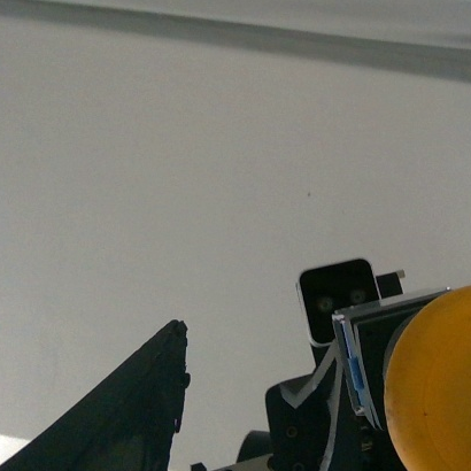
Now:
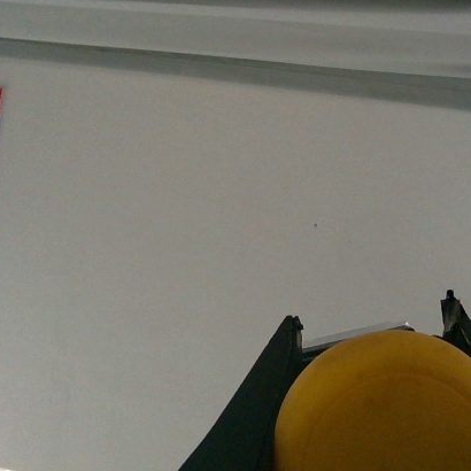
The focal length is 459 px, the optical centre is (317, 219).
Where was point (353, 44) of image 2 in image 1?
[351, 9]
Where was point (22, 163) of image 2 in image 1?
[9, 126]
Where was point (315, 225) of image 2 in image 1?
[308, 194]
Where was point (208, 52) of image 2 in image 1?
[202, 14]
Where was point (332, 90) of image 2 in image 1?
[328, 57]
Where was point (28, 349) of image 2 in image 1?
[15, 315]
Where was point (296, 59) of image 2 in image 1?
[293, 24]
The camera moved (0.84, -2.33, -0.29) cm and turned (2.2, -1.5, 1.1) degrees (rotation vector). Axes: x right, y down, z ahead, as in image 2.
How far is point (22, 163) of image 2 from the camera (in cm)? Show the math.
Same point in image 1: (9, 126)
Lens distortion: too large to triangulate
Depth ≈ 87.6 cm
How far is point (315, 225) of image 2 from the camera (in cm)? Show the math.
Same point in image 1: (308, 194)
Lens distortion: small
Without the rotation = (308, 194) rotated by (-2.2, 1.5, -1.1) degrees = (320, 212)
Disparity in y = 212 - 225 = -13 px
Pixels from centre = 212 - 219 = -7 px
Depth = (focal length · move down - pixels from centre · move ahead) / disparity = (459 · (-2.33) - (-7) · (-0.29)) / (-13) = (-1069.47 - 2.03) / (-13) = -1071.5 / (-13) = 82.4 cm
